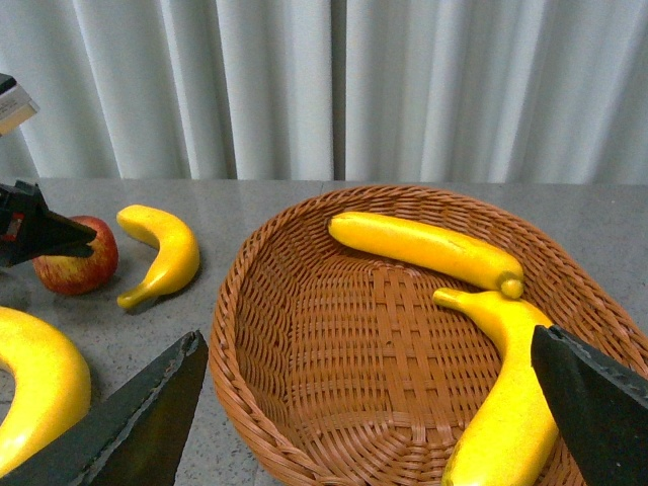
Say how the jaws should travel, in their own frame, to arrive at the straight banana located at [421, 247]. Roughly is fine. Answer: right by 8 cm, down by 11 cm, forward by 24 cm
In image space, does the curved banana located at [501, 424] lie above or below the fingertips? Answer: below
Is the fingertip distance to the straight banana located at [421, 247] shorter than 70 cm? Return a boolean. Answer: true
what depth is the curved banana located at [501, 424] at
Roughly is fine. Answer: 21 cm
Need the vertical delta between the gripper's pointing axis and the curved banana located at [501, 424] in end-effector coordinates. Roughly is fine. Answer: down by 11 cm
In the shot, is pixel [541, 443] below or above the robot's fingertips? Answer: below
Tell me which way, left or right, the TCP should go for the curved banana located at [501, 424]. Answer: right
